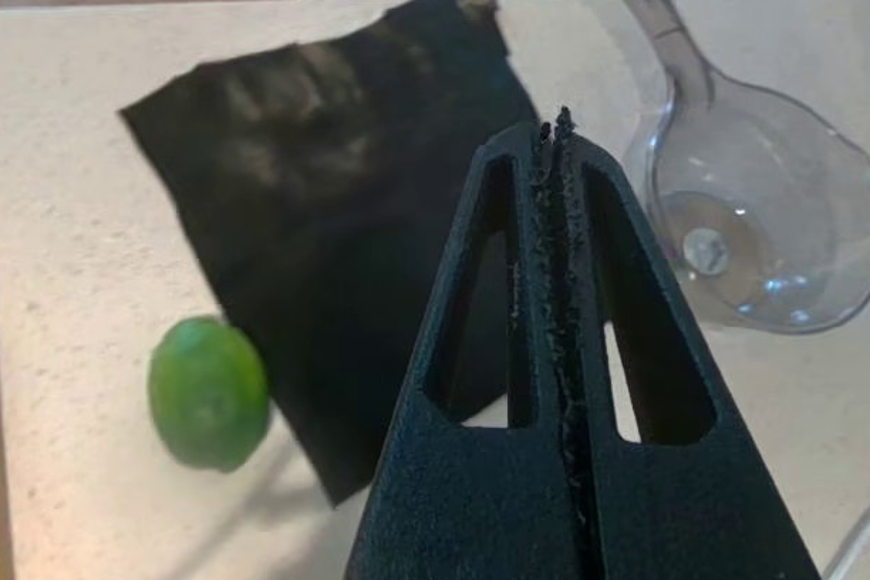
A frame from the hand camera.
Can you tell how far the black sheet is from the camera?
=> About 57.7 cm from the camera.
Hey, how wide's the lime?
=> It measures about 6.1 cm.
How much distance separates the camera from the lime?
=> About 46.0 cm.
